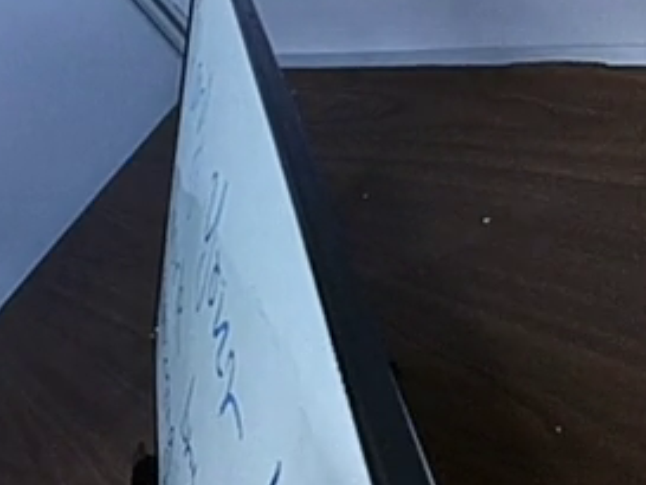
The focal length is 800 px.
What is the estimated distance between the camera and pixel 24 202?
841mm

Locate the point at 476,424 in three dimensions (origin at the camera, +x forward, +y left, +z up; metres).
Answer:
(0.381, -0.075, -0.089)

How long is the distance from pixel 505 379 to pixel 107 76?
0.650 meters

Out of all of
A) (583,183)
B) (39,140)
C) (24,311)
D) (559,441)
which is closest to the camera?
(559,441)

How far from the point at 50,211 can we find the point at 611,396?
2.236 ft

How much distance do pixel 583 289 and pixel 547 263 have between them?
31mm

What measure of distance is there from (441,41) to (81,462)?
42.5 centimetres

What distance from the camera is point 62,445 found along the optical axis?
561mm

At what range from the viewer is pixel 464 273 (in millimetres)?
454

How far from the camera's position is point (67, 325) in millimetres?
681

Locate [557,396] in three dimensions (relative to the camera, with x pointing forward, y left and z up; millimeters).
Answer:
(364, -110, -73)

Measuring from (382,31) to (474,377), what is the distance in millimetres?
374

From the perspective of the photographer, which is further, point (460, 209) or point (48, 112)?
point (48, 112)

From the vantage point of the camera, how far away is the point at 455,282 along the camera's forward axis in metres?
0.453

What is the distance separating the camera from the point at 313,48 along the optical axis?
77.1cm

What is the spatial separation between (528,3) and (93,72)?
52.8 centimetres

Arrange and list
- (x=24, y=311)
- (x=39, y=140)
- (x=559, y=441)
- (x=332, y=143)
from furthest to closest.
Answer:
(x=39, y=140) → (x=24, y=311) → (x=332, y=143) → (x=559, y=441)

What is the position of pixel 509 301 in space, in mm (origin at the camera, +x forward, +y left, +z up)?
(420, -99, -32)

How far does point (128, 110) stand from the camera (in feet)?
2.972

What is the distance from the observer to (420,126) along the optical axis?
576 mm

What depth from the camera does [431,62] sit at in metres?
0.624

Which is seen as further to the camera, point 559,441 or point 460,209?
point 460,209

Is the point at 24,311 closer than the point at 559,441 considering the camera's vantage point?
No
